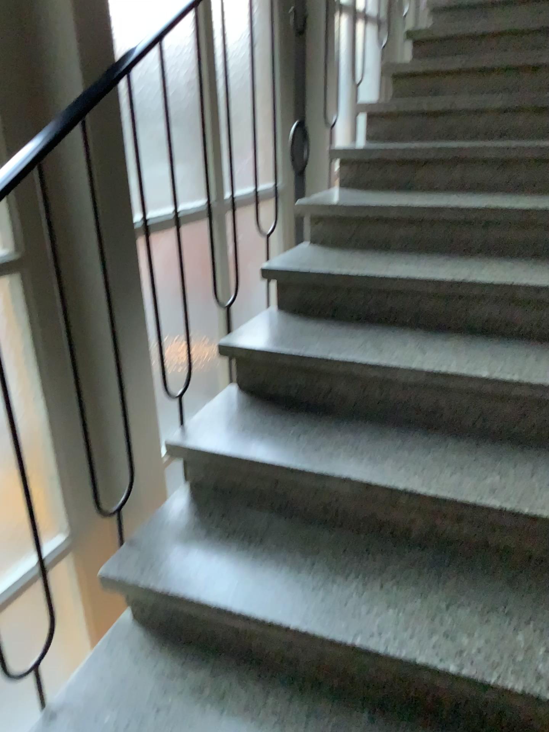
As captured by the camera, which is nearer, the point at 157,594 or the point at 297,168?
the point at 157,594

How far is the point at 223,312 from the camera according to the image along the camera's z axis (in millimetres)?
2572

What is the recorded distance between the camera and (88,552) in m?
2.03

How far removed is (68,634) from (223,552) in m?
0.88

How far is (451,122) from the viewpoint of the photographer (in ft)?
8.01

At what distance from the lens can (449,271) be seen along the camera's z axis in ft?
6.19

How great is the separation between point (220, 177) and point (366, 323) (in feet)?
3.20

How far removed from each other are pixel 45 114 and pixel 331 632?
1.38 meters

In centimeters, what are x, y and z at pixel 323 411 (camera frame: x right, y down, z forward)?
(14, 15, 171)

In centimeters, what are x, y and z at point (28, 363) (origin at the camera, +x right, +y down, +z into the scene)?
(-68, 1, 170)

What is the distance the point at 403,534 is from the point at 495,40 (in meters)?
2.37

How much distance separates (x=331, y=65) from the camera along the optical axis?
276 cm

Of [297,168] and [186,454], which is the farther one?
[297,168]

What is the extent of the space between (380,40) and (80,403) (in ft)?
7.47

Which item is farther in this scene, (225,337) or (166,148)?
(166,148)

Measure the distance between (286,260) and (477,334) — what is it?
0.72m

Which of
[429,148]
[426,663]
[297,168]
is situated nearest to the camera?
[426,663]

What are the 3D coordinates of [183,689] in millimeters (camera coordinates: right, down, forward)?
(-186, 682, 1249)

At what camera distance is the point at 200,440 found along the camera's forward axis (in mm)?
1569

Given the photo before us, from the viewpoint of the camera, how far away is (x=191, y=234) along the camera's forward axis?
241 centimetres

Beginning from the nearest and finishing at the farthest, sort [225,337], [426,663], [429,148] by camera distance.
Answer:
[426,663]
[225,337]
[429,148]

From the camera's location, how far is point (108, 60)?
1509mm

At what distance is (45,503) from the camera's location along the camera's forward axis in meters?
1.84
